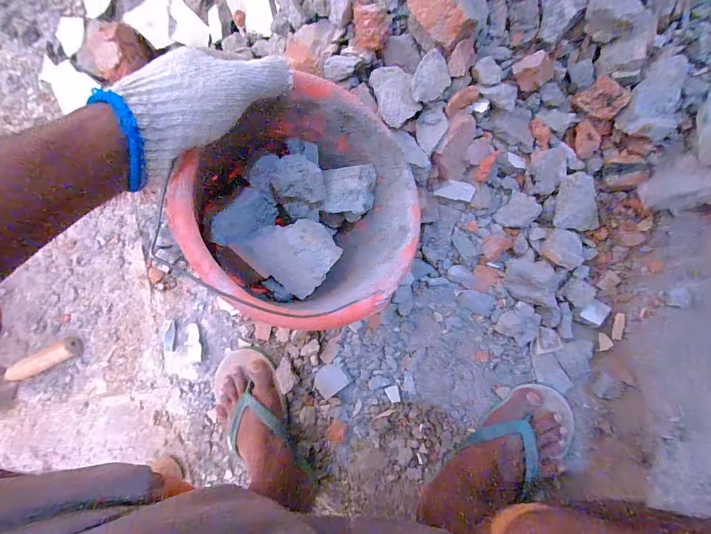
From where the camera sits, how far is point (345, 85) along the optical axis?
0.42 m

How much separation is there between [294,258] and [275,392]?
0.28m

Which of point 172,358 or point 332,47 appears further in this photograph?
point 172,358

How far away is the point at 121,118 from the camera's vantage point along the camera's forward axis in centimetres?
19.4

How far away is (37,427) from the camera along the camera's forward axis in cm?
61.3

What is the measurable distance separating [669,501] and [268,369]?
1.905ft

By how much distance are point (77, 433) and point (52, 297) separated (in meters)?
0.25

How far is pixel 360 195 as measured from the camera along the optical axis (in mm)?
366

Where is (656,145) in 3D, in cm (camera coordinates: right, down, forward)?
(37.1, -15.0, 41.2)

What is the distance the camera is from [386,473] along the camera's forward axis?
531 mm

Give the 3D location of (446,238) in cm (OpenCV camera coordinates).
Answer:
(12.8, -4.0, 47.5)

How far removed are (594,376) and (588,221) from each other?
0.725ft

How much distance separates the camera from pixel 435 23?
367 mm

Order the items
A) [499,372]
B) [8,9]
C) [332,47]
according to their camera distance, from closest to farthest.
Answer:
1. [332,47]
2. [499,372]
3. [8,9]

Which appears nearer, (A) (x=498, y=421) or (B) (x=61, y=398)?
(A) (x=498, y=421)

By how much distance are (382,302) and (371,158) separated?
0.582 ft

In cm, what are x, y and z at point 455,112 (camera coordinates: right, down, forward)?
(12.0, -18.5, 40.0)

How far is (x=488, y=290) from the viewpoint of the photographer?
47.8cm

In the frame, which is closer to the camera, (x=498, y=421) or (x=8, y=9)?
(x=498, y=421)

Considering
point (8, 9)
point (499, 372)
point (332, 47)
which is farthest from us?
point (8, 9)

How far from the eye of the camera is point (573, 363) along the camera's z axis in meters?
0.47

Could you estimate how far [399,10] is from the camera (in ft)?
1.27

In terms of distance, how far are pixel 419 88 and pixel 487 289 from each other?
280 millimetres
